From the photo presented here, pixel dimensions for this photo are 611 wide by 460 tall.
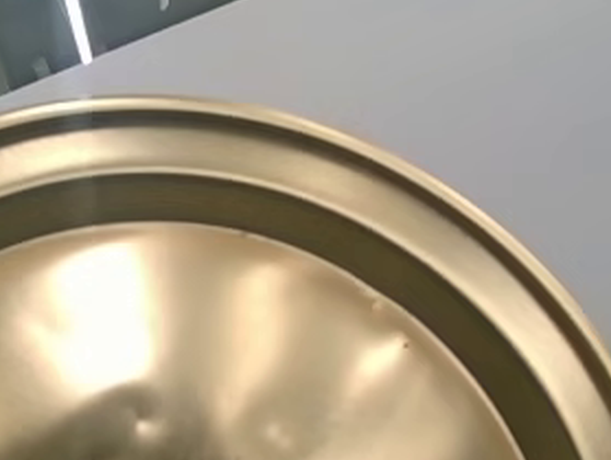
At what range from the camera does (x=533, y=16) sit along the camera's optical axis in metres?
0.387

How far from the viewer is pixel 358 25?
37.6 centimetres

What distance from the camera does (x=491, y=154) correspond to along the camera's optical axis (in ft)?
1.222

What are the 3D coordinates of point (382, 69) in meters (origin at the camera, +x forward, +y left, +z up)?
(0.373, -0.031, 0.066)

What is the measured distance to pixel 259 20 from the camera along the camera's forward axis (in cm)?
37.2

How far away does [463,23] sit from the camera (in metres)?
0.382

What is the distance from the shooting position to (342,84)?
371mm

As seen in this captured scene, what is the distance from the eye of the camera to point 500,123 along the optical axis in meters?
0.373

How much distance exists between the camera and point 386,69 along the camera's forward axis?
37.3 cm

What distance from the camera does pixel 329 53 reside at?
1.220 feet
